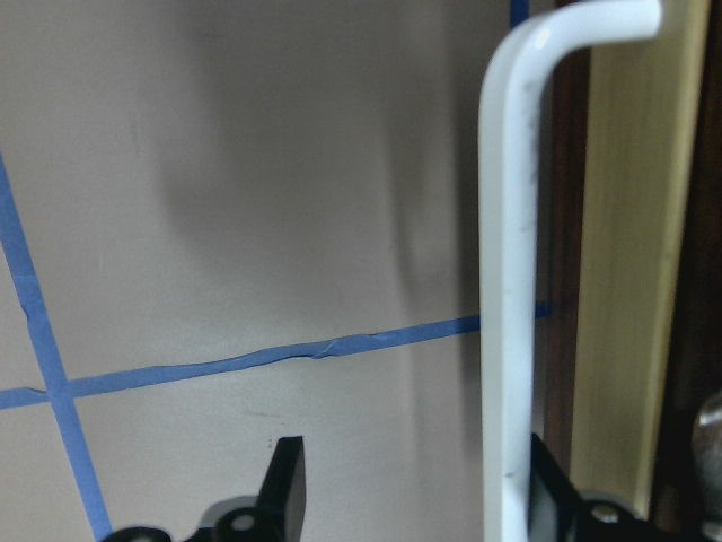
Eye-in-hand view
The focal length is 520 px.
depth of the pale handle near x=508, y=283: 11.8cm.
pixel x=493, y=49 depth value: 25.1cm.
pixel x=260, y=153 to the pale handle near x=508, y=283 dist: 15.9cm.
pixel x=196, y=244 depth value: 24.8cm.
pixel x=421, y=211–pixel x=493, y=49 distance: 8.4cm.
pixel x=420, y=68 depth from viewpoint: 24.6cm.
